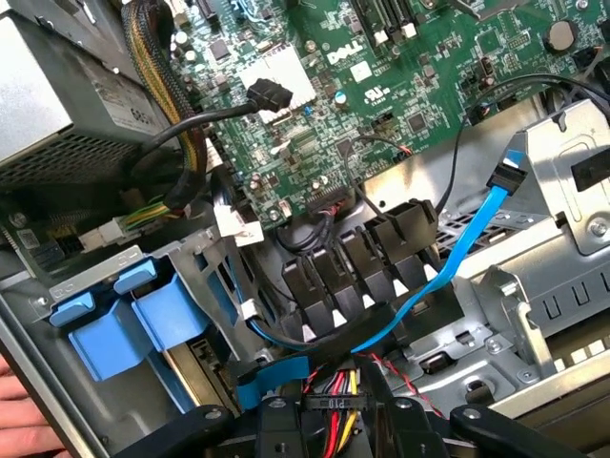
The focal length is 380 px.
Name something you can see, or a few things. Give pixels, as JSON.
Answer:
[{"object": "flat blue cable", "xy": [468, 239]}]

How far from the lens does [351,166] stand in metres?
0.296

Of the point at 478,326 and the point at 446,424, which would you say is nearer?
the point at 446,424

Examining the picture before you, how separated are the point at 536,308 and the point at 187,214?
0.235 meters

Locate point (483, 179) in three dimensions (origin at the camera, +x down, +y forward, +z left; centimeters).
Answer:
(-4.5, 31.5, -15.1)

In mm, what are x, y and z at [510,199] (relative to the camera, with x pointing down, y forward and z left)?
(-23, 258, -143)

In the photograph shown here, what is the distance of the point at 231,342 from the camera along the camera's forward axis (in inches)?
7.12

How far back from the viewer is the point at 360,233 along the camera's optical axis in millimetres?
233

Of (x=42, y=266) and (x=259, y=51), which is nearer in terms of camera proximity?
(x=42, y=266)

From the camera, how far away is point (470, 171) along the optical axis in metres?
0.313

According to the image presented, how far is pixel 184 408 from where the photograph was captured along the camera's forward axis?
199 mm

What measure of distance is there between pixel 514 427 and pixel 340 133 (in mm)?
240

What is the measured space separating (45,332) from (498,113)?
329 millimetres

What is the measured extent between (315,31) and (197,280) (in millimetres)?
211

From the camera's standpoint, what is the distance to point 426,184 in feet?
1.035

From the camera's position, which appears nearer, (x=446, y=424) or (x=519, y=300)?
(x=446, y=424)

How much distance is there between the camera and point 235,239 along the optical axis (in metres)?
0.244

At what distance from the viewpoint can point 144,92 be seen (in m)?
0.253
